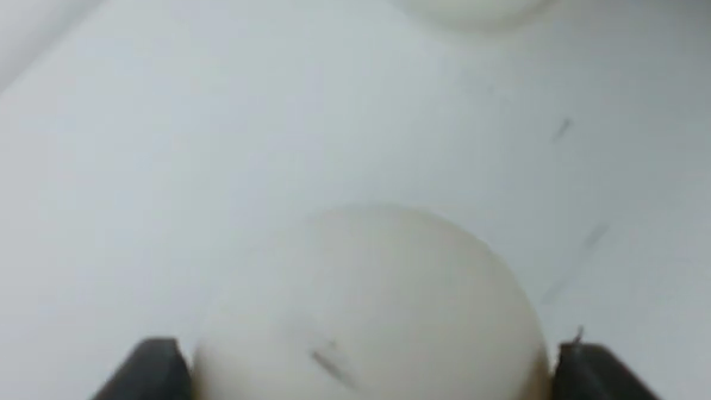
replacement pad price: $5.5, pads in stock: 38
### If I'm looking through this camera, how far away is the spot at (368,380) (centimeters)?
The spot at (368,380) is at a depth of 10.5 cm.

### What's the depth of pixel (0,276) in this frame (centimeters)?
Measured from the camera, pixel (0,276) is 21.7 cm away.

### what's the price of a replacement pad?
A replacement pad costs $5.5.

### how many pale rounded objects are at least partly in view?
There are two, counting the one cut off at the top edge.

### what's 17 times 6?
It's 102.

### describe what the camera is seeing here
A blurry close-up of a smooth off-white domed object between two black gripper tips, on a whitish surface with a few dark marks and another pale rounded object partly visible at the top.

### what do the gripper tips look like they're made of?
They look like black rubber or plastic.

